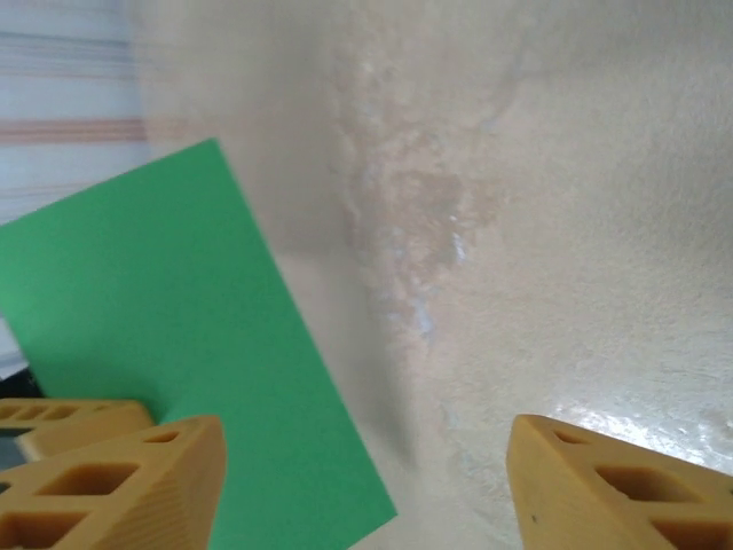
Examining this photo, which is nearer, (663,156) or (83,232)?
(663,156)

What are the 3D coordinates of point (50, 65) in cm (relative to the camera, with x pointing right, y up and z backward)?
(-40.4, 26.7, -57.8)

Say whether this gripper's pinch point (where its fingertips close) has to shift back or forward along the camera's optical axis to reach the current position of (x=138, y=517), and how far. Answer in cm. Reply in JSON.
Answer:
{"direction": "back", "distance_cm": 3.2}

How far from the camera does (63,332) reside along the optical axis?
0.173m

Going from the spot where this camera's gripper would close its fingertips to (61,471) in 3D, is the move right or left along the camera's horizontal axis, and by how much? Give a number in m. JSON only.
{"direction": "left", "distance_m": 0.047}

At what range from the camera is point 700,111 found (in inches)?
4.16

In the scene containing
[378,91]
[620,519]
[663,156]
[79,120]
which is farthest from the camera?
[79,120]

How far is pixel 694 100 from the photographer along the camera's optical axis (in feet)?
0.348

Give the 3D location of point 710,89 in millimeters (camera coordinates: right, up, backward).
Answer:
(80, 42, -103)

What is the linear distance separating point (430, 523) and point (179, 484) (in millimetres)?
196

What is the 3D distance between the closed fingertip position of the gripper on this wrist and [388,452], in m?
0.174

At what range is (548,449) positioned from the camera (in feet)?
0.247

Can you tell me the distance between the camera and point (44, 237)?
17.3 centimetres

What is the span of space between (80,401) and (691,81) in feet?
0.732

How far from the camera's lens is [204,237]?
18.1 cm

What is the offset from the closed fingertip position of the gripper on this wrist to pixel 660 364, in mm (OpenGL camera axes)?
(82, 8, -30)

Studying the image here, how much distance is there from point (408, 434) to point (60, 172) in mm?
601

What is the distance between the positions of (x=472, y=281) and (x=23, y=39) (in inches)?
26.53

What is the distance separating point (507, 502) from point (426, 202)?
128 millimetres

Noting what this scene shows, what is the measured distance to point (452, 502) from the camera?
0.702 ft

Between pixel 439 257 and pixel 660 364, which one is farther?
pixel 439 257

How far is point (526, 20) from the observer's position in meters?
0.136

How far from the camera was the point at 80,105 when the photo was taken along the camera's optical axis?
59.9 cm

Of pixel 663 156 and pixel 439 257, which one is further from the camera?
pixel 439 257

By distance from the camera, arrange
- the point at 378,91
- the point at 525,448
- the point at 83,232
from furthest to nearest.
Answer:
the point at 378,91, the point at 83,232, the point at 525,448

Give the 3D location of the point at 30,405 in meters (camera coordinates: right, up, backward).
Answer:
(-0.132, -0.052, -0.177)

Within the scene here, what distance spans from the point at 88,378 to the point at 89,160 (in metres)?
0.548
